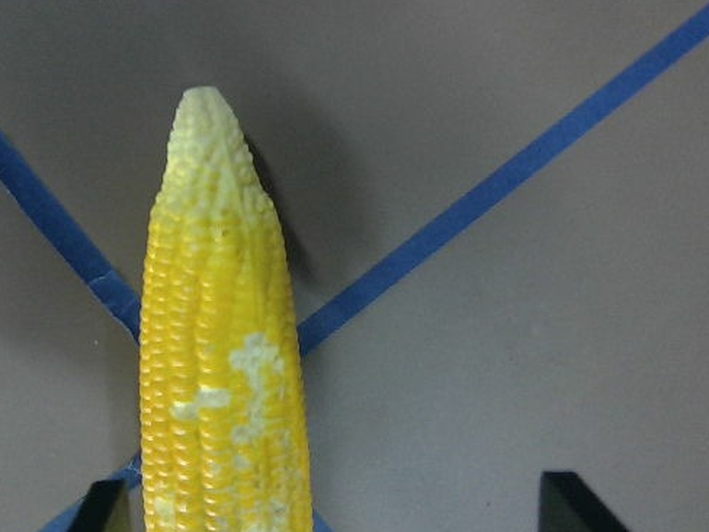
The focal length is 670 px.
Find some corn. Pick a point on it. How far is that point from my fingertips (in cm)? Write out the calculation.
Where the fingertips would meet: at (329, 491), depth ~ 16.0 cm
Corn: at (223, 407), depth ~ 17.9 cm
Forward = object depth - fingertip depth = 17.9 - 16.0 = 1.9 cm
Right of the fingertips ~ -2.7 cm
Down from the fingertips ~ -1.6 cm
Distance = sqrt(forward**2 + right**2 + down**2) = sqrt(1.9**2 + (-2.7)**2 + (-1.6)**2) = 3.7 cm
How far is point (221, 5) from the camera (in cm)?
20.7
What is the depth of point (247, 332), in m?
0.18
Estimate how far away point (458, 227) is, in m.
0.23
